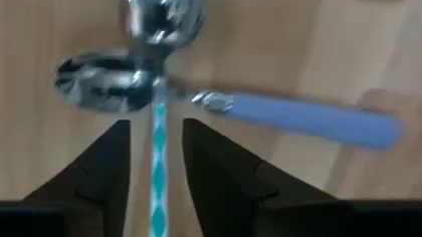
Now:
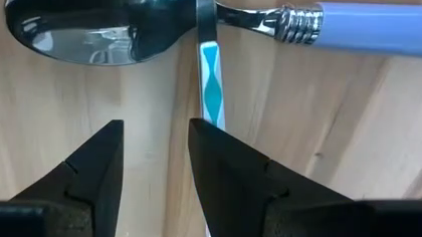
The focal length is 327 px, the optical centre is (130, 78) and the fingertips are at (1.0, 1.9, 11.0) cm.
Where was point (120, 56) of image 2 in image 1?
[116, 107]
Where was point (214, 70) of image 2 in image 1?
[161, 123]
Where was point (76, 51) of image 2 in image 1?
[91, 102]
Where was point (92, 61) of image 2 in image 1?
[98, 109]
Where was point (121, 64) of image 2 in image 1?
[116, 111]
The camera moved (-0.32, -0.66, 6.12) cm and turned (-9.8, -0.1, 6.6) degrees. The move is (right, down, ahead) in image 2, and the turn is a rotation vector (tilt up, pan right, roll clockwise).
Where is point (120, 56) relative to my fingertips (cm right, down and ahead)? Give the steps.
Same point in image 1: (116, 107)
Lens distortion: small
Corrected for the turn = (116, 107) rotated by (9.8, 0.1, -6.6) degrees = (117, 52)
Shift in y = 52 - 56 = -4 px, too small to triangulate
Depth ≈ 9.2 cm
Right of the camera = (x - centre x) × depth / focal length = (120 - 130) × 9.2 / 327 = -0.3 cm
Down from the camera = (y - centre y) × depth / focal length = (56 - 78) × 9.2 / 327 = -0.6 cm
Offset = (right, down, depth) - fingertips = (-0.3, -0.6, 9.2) - (1.0, 1.9, 11.0) = (-1.3, -2.5, -1.8) cm
Would the fingertips close on that exact spot? no
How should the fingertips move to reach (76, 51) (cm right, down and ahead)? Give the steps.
Same point in image 1: (91, 102)
Lens distortion: small
Corrected for the turn = (91, 102) rotated by (9.8, 0.1, -6.6) degrees = (91, 50)
Shift in x = 91 - 76 = 15 px
Pixels from centre = 91 - 130 = -39 px
Depth = (focal length × move right - pixels from centre × move ahead) / shift = (327 × (-0.32) - (-39) × 6.12) / 15 = (-104.64 - (-238.68)) / 15 = 134.04 / 15 = 8.9 cm
Right of the camera = (x - centre x) × depth / focal length = (76 - 130) × 8.9 / 327 = -1.5 cm
Down from the camera = (y - centre y) × depth / focal length = (51 - 78) × 8.9 / 327 = -0.7 cm
Offset = (right, down, depth) - fingertips = (-1.5, -0.7, 8.9) - (1.0, 1.9, 11.0) = (-2.5, -2.6, -2.1) cm
Would the fingertips close on that exact spot? no
